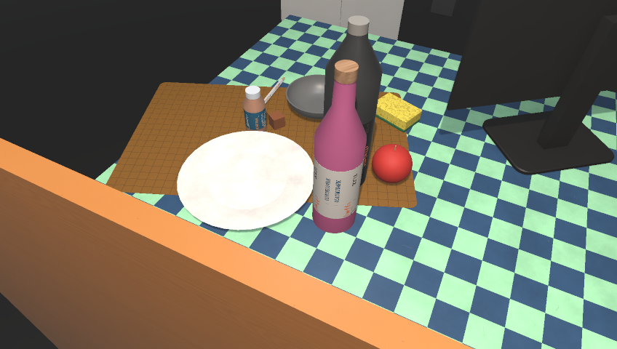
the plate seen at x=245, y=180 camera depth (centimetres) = 79.7
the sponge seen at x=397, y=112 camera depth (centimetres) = 90.6
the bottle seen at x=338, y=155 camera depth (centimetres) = 58.8
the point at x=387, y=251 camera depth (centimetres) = 69.4
